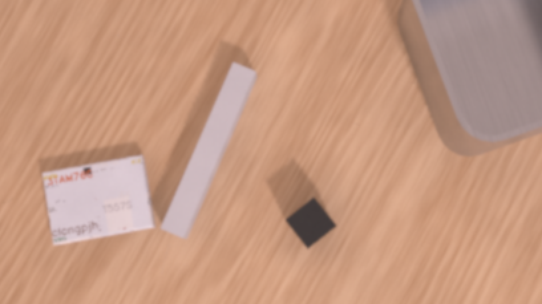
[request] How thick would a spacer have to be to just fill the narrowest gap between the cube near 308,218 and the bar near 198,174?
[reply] Approximately 47 mm
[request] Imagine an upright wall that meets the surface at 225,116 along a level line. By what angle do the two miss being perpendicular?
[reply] Approximately 0 deg
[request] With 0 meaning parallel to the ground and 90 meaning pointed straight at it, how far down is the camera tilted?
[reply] Approximately 81 deg
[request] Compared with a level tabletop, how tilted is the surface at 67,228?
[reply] Approximately 0 deg
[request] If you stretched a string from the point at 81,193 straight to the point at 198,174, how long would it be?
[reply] Approximately 66 mm
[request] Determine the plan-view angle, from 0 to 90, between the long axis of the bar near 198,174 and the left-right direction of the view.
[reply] Approximately 67 deg
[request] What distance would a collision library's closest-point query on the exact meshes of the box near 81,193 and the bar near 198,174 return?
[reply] Approximately 5 mm
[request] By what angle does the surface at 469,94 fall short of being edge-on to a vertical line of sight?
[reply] Approximately 90 deg
